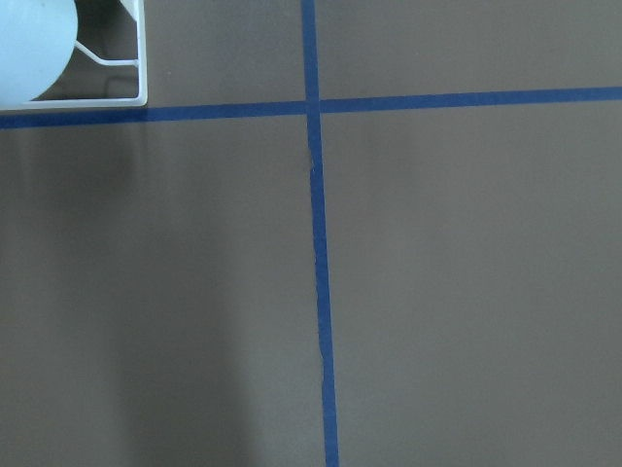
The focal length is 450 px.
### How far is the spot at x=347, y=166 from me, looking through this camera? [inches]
~13.0 inches

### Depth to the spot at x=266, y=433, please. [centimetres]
~33.2 centimetres

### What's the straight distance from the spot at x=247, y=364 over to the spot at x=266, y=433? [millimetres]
~54 millimetres

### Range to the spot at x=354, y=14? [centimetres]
~32.9 centimetres

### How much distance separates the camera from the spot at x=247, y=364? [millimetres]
~331 millimetres

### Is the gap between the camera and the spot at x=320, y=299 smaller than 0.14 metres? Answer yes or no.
no

